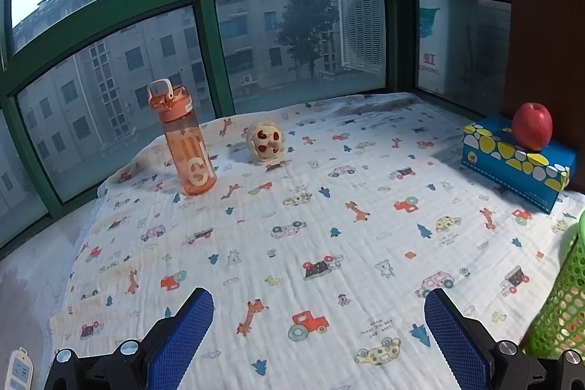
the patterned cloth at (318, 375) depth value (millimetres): 232
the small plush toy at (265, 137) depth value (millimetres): 525
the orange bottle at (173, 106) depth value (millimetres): 379
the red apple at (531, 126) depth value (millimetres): 326
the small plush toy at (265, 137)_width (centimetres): 8.1
